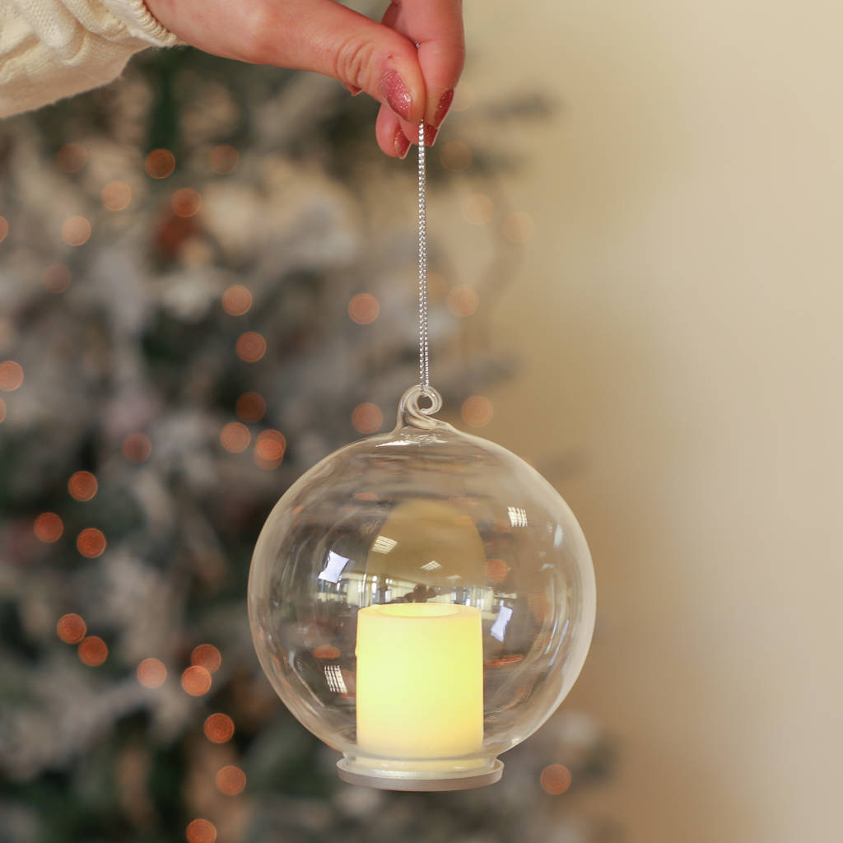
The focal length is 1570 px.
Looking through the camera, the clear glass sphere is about 0.465 m away.
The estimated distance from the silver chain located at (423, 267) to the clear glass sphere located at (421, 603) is 0.111 m.
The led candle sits 0.467 m from the camera.
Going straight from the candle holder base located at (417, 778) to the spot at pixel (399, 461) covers 0.094 m.
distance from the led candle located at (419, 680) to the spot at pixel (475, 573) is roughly 0.037 m
